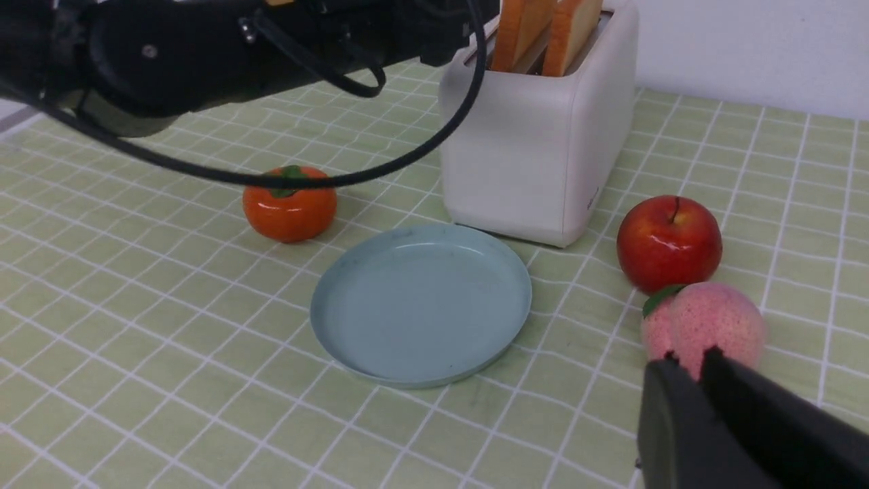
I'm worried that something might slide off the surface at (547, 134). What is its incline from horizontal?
Approx. 86°.

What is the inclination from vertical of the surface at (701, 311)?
Approx. 65°.

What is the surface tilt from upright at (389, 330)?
Approx. 89°.

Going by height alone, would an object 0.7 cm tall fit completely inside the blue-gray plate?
Yes.

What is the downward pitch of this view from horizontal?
Approx. 39°.

